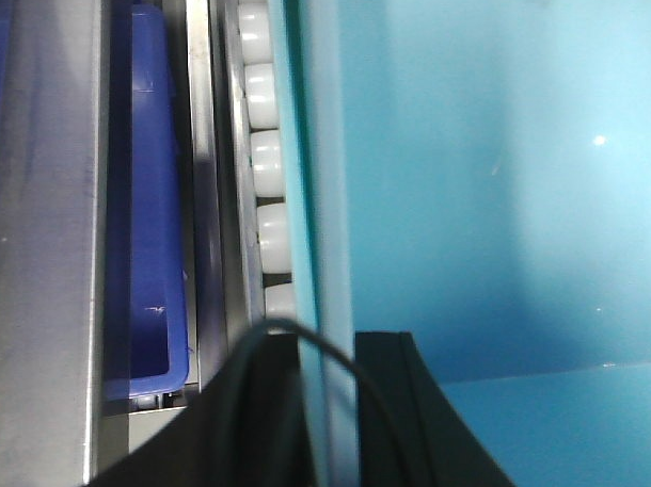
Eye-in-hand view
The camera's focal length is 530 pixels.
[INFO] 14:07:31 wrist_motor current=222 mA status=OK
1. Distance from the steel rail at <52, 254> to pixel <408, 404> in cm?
Looks like 15.9 centimeters.
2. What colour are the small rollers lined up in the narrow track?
The rollers are white.
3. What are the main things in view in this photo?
A light blue bin, metal rails, a row of white rollers, a dark blue plastic piece and dark gripper parts are in view.
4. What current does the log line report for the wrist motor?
222 mA
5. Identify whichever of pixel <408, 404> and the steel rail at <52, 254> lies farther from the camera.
The steel rail at <52, 254>.
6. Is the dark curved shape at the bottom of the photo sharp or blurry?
Blurry, out of focus
